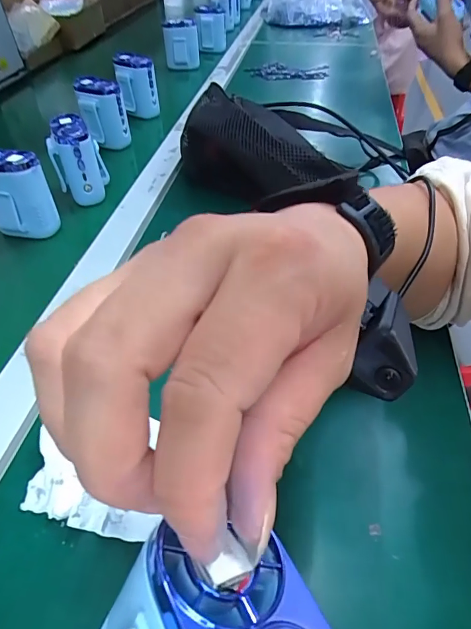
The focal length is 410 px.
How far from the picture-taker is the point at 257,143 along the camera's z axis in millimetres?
426

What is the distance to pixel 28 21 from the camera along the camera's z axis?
0.844 metres

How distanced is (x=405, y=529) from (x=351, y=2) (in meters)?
1.393

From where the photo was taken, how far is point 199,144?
461mm

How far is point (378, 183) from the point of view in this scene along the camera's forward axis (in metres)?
0.522

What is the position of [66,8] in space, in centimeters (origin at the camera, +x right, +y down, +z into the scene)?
(-42.2, -76.3, 102.3)

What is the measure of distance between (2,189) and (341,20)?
3.562ft

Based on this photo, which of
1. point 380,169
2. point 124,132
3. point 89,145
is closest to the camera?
point 89,145

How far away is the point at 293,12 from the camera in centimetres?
112.8

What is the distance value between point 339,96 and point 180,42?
0.371 m

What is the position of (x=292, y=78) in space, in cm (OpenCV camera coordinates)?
(11.1, -46.4, 80.6)

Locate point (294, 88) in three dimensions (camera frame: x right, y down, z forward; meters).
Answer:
(0.115, -0.437, 0.792)

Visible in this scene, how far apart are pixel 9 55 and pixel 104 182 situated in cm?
56.1

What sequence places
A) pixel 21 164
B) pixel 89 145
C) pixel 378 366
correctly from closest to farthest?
pixel 378 366 → pixel 21 164 → pixel 89 145

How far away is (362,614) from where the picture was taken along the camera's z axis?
204 millimetres

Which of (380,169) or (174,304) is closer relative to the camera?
(174,304)

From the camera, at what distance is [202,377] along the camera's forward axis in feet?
0.292

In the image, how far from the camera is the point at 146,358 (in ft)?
0.295

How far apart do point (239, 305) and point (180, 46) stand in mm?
934

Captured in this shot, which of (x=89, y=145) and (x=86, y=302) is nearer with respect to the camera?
(x=86, y=302)

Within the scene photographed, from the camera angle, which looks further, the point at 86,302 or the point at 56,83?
the point at 56,83

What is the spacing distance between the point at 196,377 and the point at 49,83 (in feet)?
3.572

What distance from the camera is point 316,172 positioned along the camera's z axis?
1.354 ft
